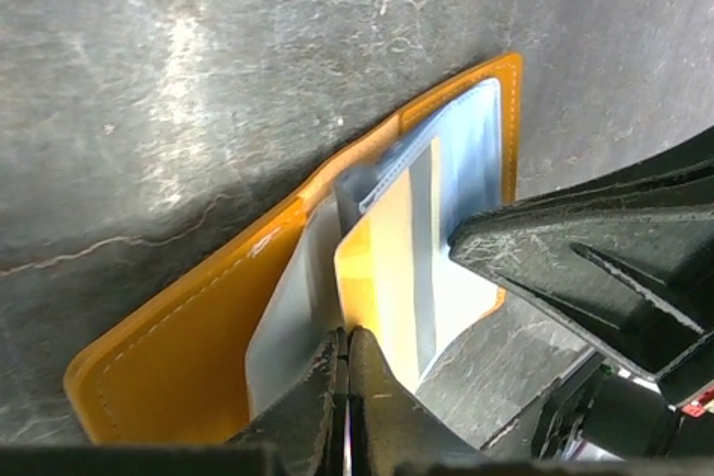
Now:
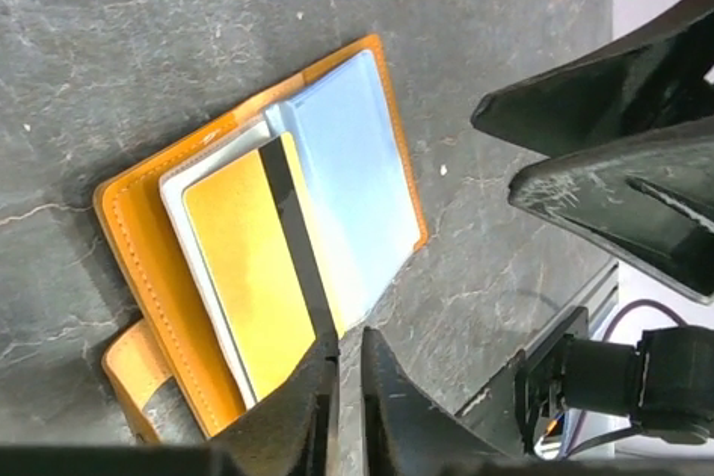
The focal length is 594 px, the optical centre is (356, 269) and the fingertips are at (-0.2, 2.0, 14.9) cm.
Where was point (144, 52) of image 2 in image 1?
[288, 27]
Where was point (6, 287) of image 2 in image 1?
[38, 350]
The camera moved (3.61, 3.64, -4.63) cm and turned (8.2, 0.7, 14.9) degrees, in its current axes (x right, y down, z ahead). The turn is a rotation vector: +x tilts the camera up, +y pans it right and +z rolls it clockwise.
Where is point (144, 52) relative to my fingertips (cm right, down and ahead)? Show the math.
In image 1: (288, 27)
Lens distortion: small
Without the rotation = (288, 27) rotated by (-8.2, -0.7, -14.9) degrees = (237, 145)
Disparity in x = 237 - 144 = 93 px
Pixels from centre = 237 - 356 = -119 px
Depth = (focal length * move right - pixels from centre * move ahead) / disparity = (594 * 3.61 - (-119) * (-4.63)) / 93 = (2144.34 - 550.97) / 93 = 1593.37 / 93 = 17.1 cm
Right of the camera = (x - centre x) * depth / focal length = (144 - 356) * 17.1 / 594 = -6.1 cm
Down from the camera = (y - centre y) * depth / focal length = (52 - 269) * 17.1 / 594 = -6.2 cm
Offset = (right, down, depth) - fingertips = (-6.1, -6.2, 17.1) - (-0.2, 2.0, 14.9) = (-5.9, -8.2, 2.2) cm
Is that point where the fingertips would close? no
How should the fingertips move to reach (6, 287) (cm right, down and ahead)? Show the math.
In image 1: (38, 350)
Lens distortion: small
Without the rotation = (38, 350) rotated by (-8.2, -0.7, -14.9) degrees = (60, 524)
Disparity in y = 524 - 287 = 237 px
Pixels from centre = 524 - 269 = 255 px
Depth = (focal length * move down - pixels from centre * move ahead) / disparity = (594 * 3.64 - 255 * (-4.63)) / 237 = (2162.16 - (-1180.65)) / 237 = 3342.81 / 237 = 14.1 cm
Right of the camera = (x - centre x) * depth / focal length = (6 - 356) * 14.1 / 594 = -8.3 cm
Down from the camera = (y - centre y) * depth / focal length = (287 - 269) * 14.1 / 594 = 0.4 cm
Offset = (right, down, depth) - fingertips = (-8.3, 0.4, 14.1) - (-0.2, 2.0, 14.9) = (-8.1, -1.6, -0.8) cm
Is that point where the fingertips would close? no
